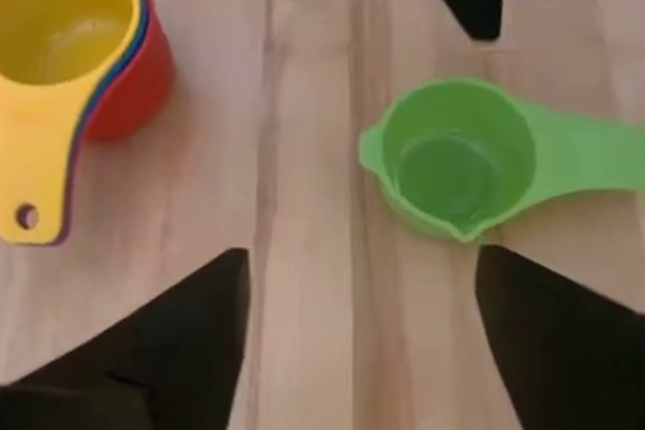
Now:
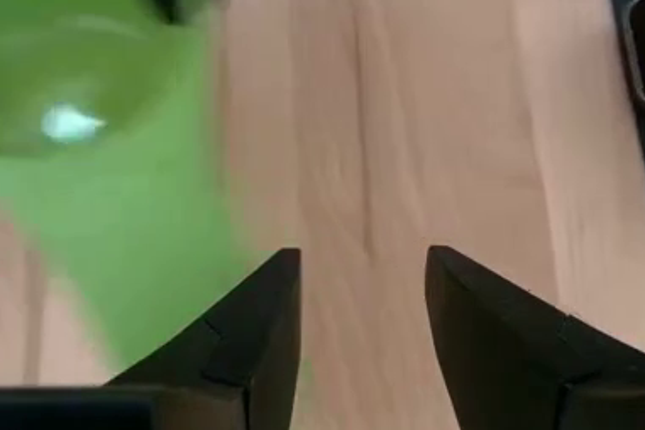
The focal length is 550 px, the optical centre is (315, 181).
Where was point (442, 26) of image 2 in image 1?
[552, 83]
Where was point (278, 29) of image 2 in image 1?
hidden
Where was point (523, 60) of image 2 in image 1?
[619, 108]
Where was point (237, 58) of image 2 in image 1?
hidden
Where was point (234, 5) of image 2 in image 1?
[395, 69]
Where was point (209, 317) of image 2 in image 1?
on the gripper
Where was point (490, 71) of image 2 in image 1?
[591, 117]
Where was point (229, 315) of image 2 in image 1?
on the gripper
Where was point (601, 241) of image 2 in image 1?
out of view
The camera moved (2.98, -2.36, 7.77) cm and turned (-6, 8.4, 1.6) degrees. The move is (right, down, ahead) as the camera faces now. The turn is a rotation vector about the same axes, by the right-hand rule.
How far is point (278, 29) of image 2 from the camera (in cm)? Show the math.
In image 1: hidden, so can't triangulate
Estimated depth ≈ 21.6 cm
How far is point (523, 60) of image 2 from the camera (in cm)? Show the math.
In image 1: (619, 108)
Lens distortion: small
Corrected for the turn = (619, 108) rotated by (6, -8.4, -1.6) degrees = (523, 48)
Shift in y = 48 - 60 = -12 px
Pixels from centre = 48 - 181 = -133 px
Depth = (focal length × move down - pixels from centre × move ahead) / shift = (550 × (-2.36) - (-133) × 7.77) / (-12) = (-1298 - (-1033.41)) / (-12) = -264.59 / (-12) = 22.0 cm
